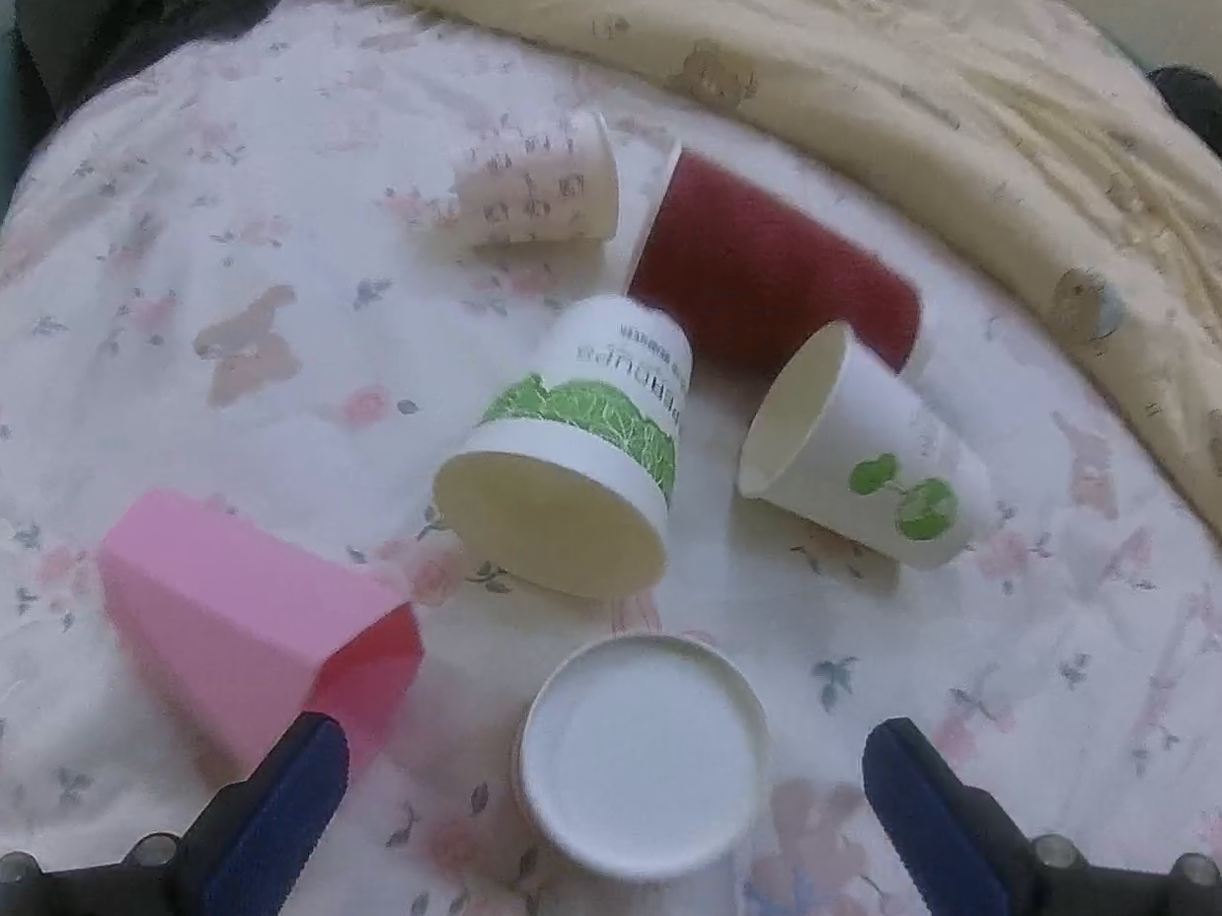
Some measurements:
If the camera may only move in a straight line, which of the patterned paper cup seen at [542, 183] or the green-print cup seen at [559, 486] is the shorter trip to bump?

the green-print cup

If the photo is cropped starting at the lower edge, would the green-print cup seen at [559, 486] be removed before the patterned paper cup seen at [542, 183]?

yes

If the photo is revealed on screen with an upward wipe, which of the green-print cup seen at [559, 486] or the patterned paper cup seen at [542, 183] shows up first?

the green-print cup

